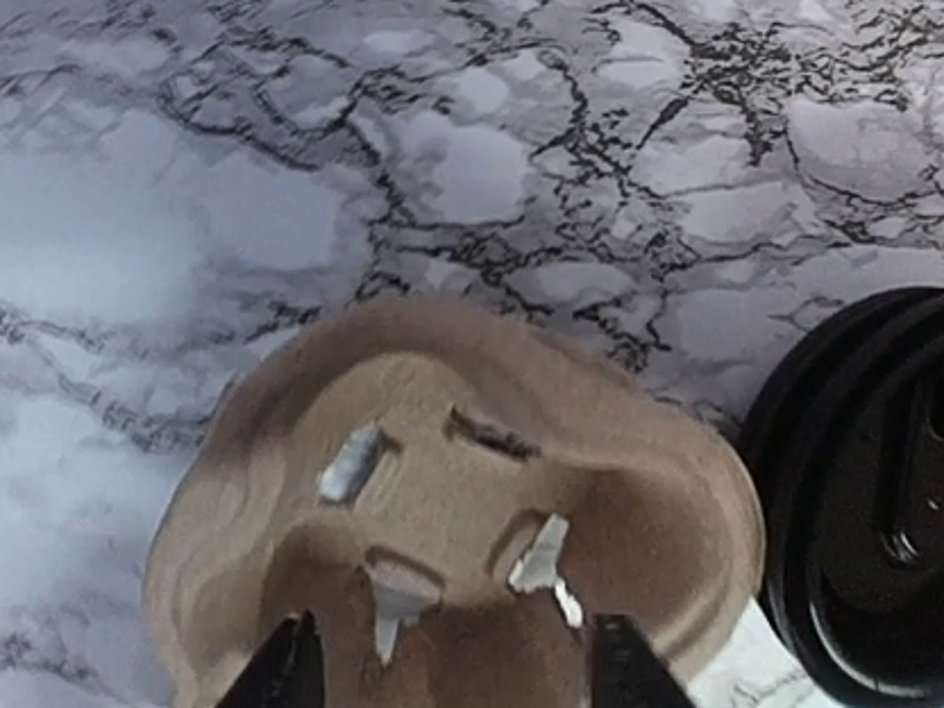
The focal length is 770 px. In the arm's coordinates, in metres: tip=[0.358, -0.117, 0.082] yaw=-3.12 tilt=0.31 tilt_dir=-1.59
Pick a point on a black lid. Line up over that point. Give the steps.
Black lid: at (933, 491)
Going straight down, the gripper lands at: (451, 457)
Gap right in the image ≈ 0.103 m
Gap up in the image ≈ -0.004 m
Image right, in the arm's axes = (cos(yaw), sin(yaw)) = (cos(-3.12), sin(-3.12)) = (-1.000, -0.022)
Image up, in the arm's axes = (-sin(yaw), cos(yaw)) = (0.022, -1.000)
Move = gap right × image right + gap up × image up = 0.103 × (-1.000, -0.022) + (-0.004) × (0.022, -1.000) = (-0.103, 0.002) m
New position = tip + move = (0.358, -0.117) + (-0.103, 0.002) = (0.255, -0.115) m
Distance to move = √((-0.103)² + 0.002²) = 0.103 m
Lined up to begin with (within 0.02 m)? 0.103 ≥ 0.02, so no
